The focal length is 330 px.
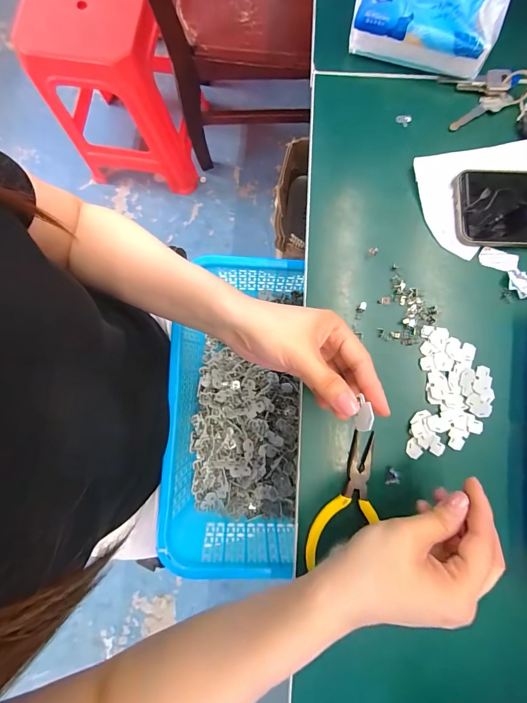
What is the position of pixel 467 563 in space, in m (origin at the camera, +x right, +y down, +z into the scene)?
(0.131, 0.133, 0.225)

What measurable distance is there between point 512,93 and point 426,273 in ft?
0.742

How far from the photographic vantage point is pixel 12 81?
1244 mm

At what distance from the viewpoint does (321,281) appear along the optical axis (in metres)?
0.331

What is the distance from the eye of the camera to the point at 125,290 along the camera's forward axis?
0.307 m

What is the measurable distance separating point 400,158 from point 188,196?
0.935 m

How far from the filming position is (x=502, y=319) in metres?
0.321

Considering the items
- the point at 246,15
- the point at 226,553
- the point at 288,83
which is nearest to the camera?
the point at 226,553

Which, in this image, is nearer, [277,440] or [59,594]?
[59,594]

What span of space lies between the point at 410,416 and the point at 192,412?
0.861ft

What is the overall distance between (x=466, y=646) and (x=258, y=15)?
1.083 metres

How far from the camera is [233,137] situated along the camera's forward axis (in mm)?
1042

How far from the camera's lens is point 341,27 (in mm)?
414

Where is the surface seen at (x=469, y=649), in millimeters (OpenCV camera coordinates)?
(202, 287, 352)

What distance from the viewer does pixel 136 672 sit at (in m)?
0.296

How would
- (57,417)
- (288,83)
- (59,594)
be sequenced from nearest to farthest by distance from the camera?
(59,594) < (57,417) < (288,83)

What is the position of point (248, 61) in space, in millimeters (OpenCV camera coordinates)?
(-32, -646, 673)

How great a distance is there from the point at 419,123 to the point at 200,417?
1.412ft

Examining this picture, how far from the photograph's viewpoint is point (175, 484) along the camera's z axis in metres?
0.399

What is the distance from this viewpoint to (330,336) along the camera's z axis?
263 mm

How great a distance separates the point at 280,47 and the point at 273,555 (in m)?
0.914

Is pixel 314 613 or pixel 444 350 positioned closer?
pixel 314 613

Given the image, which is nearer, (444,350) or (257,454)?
(444,350)
